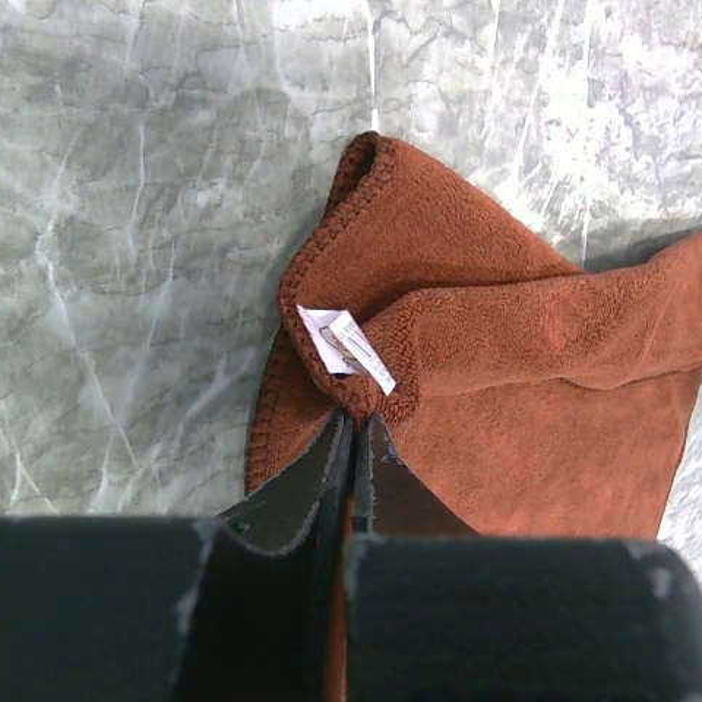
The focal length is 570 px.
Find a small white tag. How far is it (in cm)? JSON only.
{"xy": [347, 354], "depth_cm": 16.0}
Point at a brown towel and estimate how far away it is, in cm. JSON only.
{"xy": [538, 408], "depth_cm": 24.9}
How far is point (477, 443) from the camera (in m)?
0.232
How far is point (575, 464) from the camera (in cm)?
28.5
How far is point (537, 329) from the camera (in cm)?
19.8
